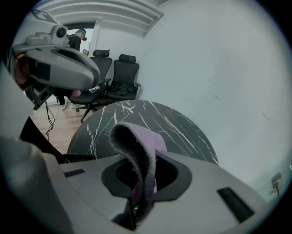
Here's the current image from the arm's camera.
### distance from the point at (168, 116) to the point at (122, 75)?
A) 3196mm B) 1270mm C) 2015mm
B

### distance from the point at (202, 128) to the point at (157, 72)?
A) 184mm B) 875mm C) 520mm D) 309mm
B

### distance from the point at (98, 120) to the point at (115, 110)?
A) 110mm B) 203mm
A

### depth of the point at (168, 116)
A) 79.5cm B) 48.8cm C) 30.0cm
B

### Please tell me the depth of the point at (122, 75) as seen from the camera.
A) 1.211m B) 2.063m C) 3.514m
A

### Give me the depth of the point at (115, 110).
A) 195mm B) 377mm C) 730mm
B

